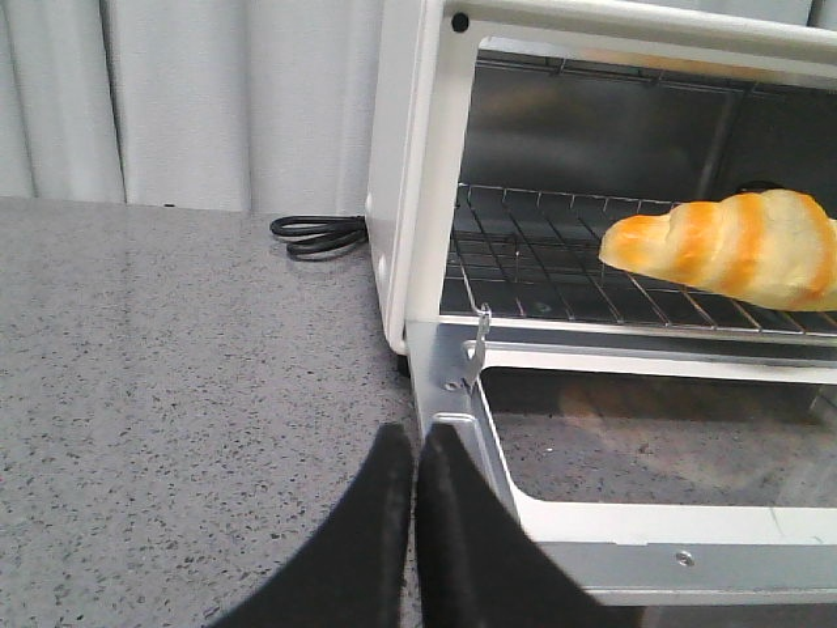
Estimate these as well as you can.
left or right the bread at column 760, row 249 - Right.
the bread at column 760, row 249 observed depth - 309 mm.
